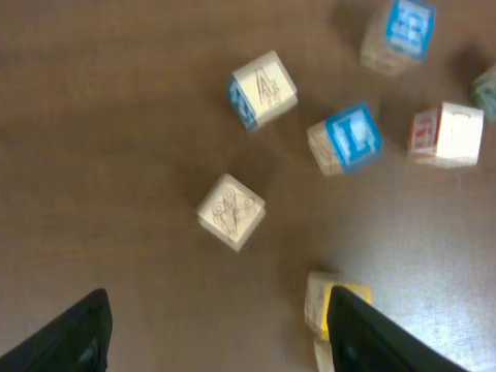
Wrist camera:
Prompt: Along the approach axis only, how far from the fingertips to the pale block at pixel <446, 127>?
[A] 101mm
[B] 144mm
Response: B

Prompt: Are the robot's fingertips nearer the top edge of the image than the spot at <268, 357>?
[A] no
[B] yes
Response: B

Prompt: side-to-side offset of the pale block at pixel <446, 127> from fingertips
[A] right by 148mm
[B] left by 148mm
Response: A

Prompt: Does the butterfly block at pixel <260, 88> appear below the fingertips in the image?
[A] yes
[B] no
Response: B

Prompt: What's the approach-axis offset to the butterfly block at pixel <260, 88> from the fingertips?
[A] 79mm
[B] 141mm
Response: B

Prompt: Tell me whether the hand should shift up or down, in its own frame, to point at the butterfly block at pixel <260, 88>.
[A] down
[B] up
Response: B

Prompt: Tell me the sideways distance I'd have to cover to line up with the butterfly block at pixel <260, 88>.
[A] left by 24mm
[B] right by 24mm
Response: B

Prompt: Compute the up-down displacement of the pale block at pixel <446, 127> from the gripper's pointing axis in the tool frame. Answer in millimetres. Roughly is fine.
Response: Up by 11mm.

